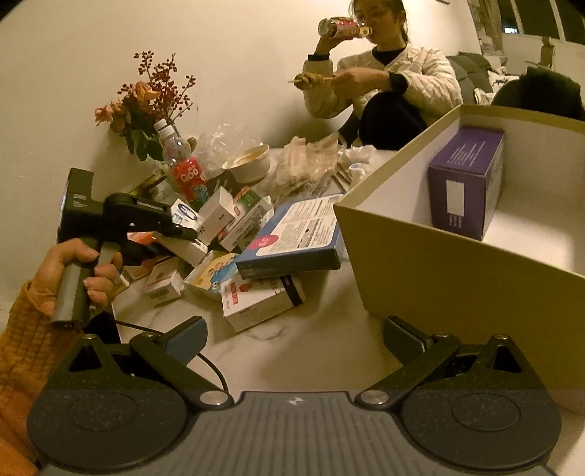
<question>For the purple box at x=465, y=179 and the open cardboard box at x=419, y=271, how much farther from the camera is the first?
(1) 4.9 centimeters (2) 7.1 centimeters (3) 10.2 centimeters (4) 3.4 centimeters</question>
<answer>2</answer>
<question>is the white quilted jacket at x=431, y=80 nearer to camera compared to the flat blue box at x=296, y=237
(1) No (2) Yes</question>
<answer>1</answer>
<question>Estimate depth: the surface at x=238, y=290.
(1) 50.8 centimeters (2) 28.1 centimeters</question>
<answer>2</answer>
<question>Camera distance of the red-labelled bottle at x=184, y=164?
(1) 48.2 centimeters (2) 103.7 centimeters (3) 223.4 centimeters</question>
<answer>1</answer>
